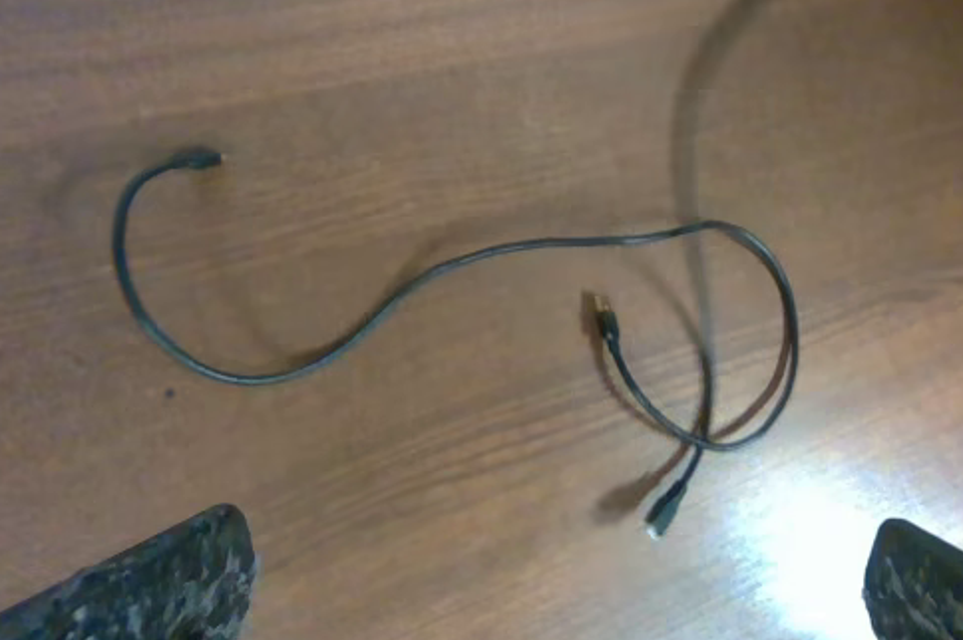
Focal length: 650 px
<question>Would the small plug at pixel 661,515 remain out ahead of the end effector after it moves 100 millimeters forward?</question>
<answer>yes</answer>
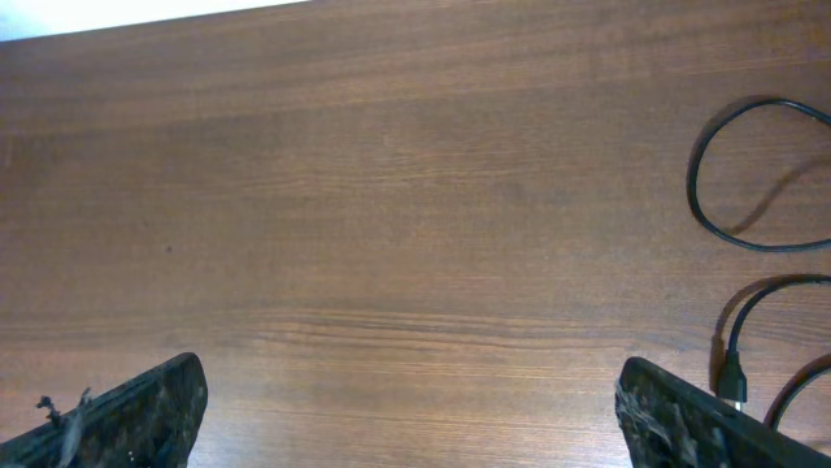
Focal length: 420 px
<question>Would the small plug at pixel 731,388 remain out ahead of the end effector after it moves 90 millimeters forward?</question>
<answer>yes</answer>
